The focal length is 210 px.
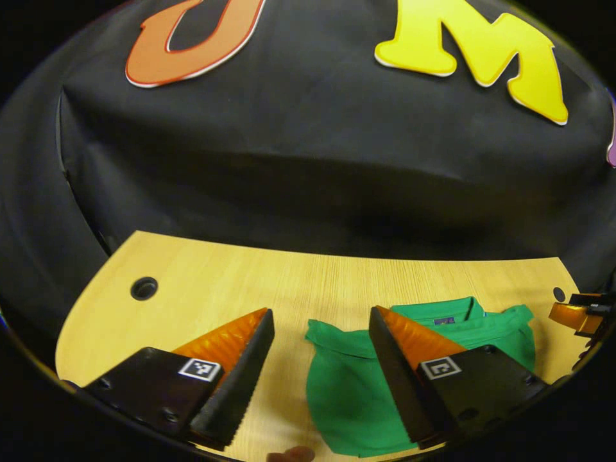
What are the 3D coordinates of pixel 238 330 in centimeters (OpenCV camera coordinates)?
(-4.5, 6.7, 10.6)

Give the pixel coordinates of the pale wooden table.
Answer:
(290, 289)

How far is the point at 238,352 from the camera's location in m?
0.083

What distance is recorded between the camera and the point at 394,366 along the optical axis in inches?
2.96

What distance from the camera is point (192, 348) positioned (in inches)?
3.01

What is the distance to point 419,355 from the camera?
0.238 ft

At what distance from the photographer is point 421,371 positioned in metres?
0.054

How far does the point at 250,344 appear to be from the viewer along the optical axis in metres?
0.093

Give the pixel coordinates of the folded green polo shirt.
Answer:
(348,391)

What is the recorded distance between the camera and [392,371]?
0.250 ft

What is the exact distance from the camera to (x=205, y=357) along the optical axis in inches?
2.82
